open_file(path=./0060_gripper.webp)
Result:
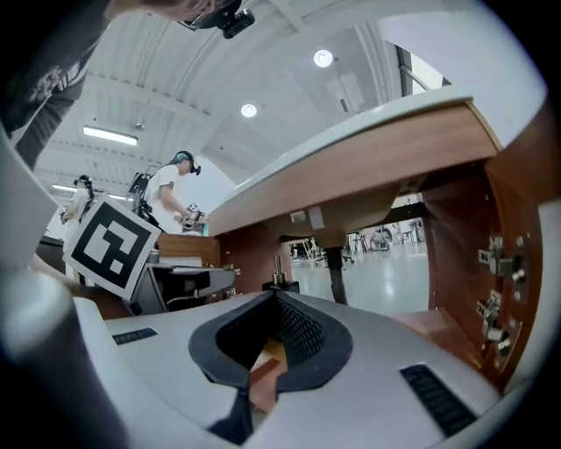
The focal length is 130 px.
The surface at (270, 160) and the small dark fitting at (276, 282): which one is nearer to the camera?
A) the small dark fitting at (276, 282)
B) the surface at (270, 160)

A

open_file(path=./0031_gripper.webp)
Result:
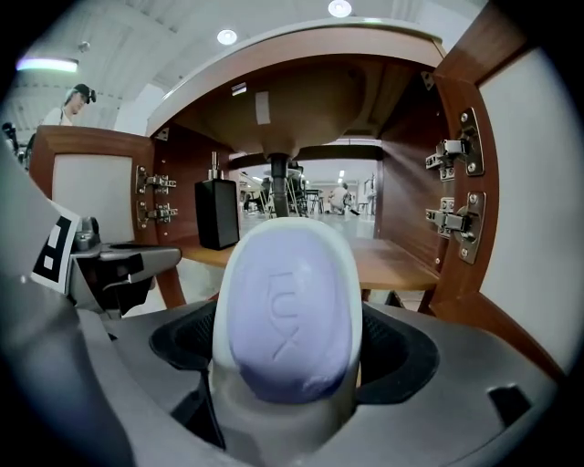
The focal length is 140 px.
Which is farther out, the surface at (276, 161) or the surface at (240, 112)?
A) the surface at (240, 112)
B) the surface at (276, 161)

B

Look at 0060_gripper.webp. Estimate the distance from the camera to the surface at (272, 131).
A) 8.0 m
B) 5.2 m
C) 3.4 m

B

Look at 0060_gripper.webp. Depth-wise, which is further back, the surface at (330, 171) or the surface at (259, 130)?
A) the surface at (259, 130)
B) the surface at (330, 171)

A

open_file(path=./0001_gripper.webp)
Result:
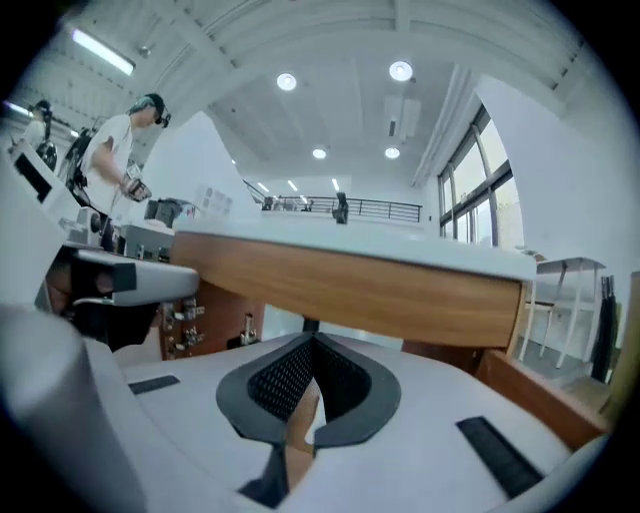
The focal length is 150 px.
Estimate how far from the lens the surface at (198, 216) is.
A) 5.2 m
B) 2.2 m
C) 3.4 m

B

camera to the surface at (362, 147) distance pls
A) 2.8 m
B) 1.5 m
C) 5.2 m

C

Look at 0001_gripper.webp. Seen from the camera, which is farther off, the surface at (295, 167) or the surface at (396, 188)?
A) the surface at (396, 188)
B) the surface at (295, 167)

B

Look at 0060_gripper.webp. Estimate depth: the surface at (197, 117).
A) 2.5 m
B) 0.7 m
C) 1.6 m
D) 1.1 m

C

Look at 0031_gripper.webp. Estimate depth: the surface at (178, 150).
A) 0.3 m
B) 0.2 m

A

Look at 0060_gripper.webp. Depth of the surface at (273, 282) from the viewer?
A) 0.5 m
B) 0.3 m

B

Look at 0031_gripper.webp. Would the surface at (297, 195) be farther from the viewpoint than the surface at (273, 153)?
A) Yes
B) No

A

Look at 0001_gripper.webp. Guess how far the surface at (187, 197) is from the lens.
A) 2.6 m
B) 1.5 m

A

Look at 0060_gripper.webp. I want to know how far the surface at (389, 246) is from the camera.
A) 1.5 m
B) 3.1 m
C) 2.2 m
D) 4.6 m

B

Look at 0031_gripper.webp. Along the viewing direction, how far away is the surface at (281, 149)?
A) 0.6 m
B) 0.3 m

B

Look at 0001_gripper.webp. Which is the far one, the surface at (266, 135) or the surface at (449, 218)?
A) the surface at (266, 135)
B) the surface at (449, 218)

A

